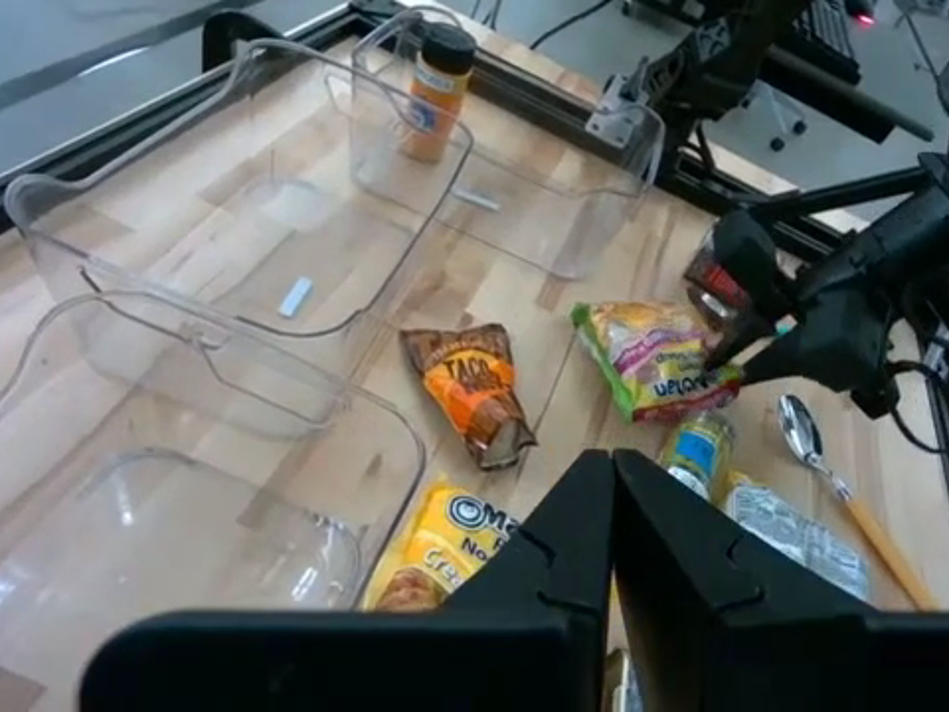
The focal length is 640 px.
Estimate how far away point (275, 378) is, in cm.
40.2
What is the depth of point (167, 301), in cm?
31.6
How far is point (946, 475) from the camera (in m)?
0.581
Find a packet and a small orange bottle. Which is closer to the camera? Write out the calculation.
Packet: pixel (463, 362), depth ~ 44.9 cm
Small orange bottle: pixel (445, 58), depth ~ 53.4 cm
Comparison: 44.9 < 53.4
Answer: packet
